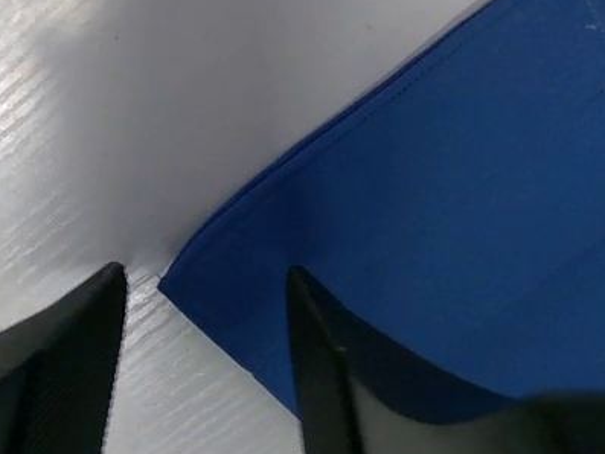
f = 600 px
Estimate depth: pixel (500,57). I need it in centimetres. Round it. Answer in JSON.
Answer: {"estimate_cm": 15}
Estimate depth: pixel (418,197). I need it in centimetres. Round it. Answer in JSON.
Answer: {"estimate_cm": 16}
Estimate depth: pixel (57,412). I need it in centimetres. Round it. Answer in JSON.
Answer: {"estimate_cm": 9}
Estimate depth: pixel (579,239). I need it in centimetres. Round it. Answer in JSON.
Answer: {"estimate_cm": 18}
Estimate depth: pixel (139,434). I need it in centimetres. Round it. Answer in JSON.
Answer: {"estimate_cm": 17}
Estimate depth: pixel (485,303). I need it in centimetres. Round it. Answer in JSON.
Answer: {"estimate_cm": 18}
